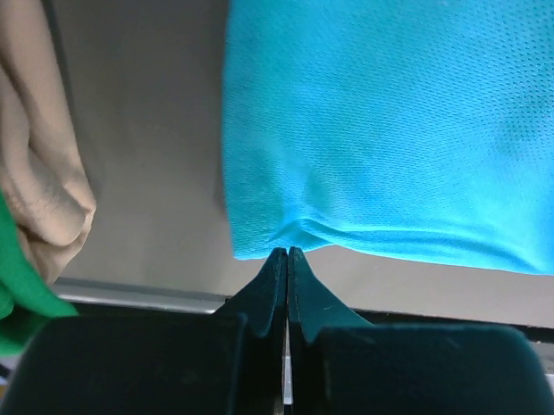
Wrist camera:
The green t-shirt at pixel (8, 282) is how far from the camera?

11.8 cm

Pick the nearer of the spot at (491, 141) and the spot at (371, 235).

the spot at (491, 141)

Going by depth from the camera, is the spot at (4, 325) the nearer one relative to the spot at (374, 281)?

yes

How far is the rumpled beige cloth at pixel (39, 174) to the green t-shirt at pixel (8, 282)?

3.9 cm

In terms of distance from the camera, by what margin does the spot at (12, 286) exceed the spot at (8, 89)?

2.4 cm

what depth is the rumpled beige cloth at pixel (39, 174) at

11.1 cm

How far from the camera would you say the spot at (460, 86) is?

10.9 cm

